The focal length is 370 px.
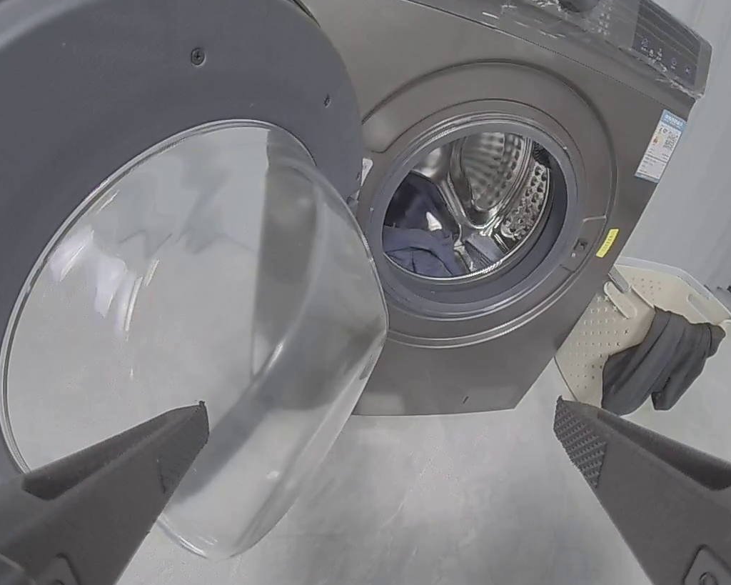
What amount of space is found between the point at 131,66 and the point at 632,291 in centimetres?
95.2

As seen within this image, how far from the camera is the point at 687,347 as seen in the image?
0.697 m

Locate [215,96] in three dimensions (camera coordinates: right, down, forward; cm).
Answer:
(-7.4, -9.3, 15.6)

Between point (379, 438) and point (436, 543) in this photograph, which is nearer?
point (436, 543)

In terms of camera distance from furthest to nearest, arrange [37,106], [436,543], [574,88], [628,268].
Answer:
[628,268] → [436,543] → [574,88] → [37,106]

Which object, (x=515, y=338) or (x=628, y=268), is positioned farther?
(x=628, y=268)

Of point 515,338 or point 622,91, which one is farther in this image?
point 515,338

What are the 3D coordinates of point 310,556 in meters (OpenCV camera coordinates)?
(-0.088, 0.427, 0.544)

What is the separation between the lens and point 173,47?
120 mm

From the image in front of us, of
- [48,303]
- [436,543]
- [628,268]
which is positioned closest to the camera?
[48,303]

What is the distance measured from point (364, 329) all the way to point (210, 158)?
0.191 metres

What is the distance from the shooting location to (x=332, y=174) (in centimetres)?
31.9

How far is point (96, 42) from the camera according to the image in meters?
0.091

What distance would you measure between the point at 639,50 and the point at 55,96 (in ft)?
1.870

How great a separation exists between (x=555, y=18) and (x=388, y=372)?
1.956 feet

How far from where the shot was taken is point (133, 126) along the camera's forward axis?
0.126m

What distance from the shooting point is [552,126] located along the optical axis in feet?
1.366

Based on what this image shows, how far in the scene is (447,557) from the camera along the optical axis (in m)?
0.579

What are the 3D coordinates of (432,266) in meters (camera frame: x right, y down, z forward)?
(0.126, -0.047, 0.690)

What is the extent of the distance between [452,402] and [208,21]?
2.540 ft

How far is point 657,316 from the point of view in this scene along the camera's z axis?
669 mm

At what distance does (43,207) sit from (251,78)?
12.0 centimetres

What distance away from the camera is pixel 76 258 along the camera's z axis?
0.129 m
